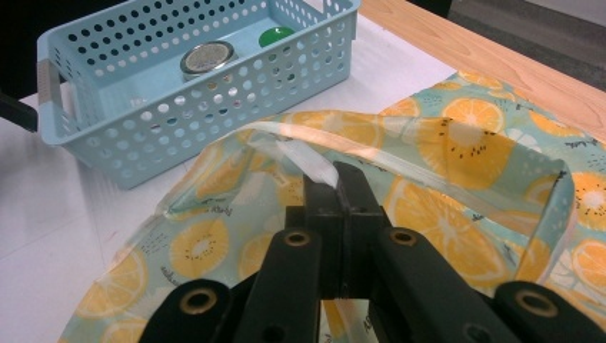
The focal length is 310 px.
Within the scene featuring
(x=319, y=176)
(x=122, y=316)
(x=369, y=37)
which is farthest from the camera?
(x=369, y=37)

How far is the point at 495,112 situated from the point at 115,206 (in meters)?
0.36

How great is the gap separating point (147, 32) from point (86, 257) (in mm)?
281

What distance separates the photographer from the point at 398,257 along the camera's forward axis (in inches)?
2.55

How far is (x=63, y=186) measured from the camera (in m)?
0.32

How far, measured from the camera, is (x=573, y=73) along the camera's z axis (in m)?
1.19

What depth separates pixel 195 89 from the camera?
0.26 meters

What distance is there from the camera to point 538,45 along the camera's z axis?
1.31 metres

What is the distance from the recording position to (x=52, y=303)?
24.3 cm

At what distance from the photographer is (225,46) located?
1.238ft

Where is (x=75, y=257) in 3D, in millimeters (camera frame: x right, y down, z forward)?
(-195, 75, 264)

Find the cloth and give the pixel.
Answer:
[443, 150]

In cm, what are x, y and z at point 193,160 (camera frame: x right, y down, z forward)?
(-10.8, -1.0, 30.9)

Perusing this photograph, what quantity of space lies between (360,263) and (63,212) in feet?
1.07

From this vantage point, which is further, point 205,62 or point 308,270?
point 205,62

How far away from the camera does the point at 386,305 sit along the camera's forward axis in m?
0.07

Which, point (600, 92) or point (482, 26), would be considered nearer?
point (600, 92)

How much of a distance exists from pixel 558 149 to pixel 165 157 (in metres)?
0.34
